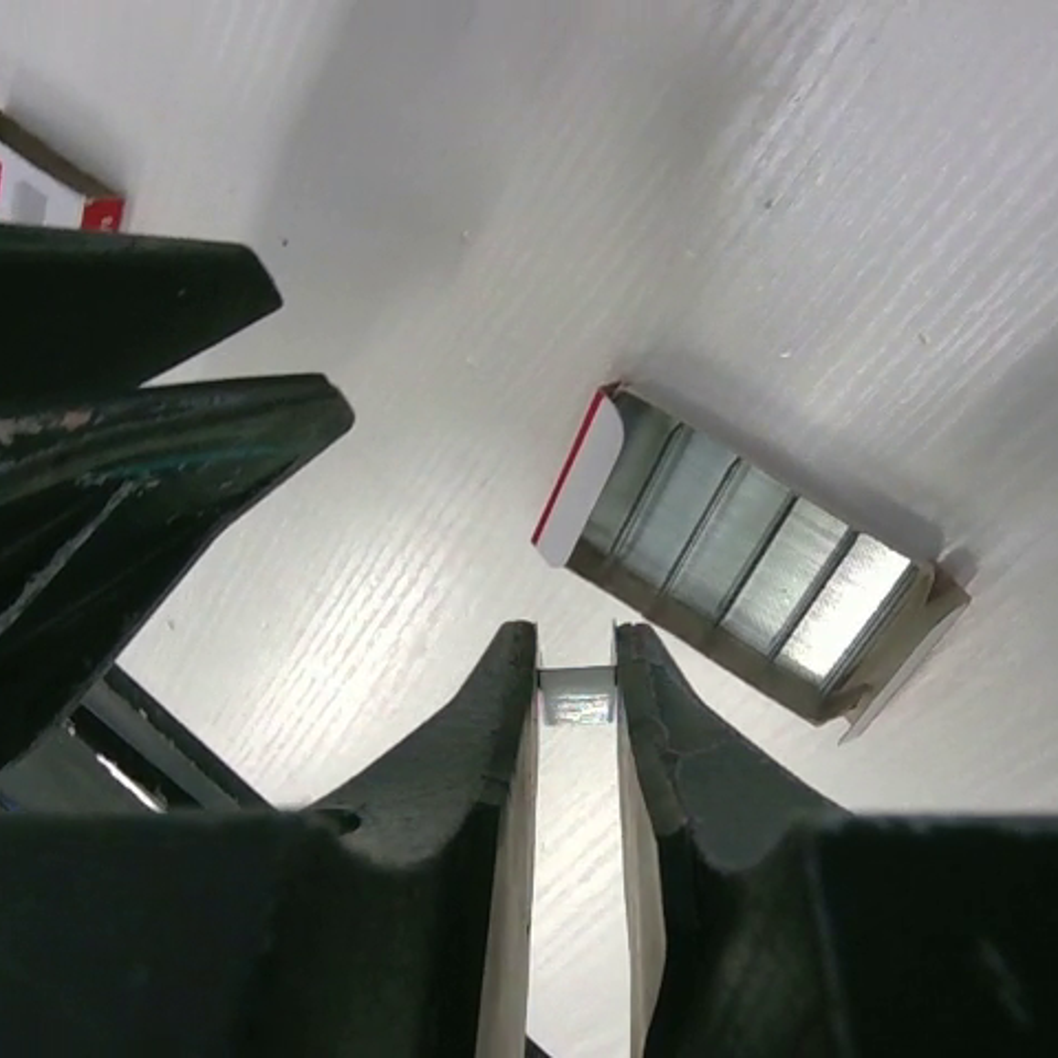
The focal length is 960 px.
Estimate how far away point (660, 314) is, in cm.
17.6
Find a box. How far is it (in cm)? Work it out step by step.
Position in the image: (810, 607)
Edges: (563, 470), (919, 664)
Size in the image = √((919 - 563)² + (664 - 470)²) = 405 px
Physical size ≈ 7.7 cm
Distance = focal length × physical size / size in the image = 960 × 7.7 / 405 = 18.3 cm
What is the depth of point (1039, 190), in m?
0.144
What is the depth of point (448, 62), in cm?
17.3
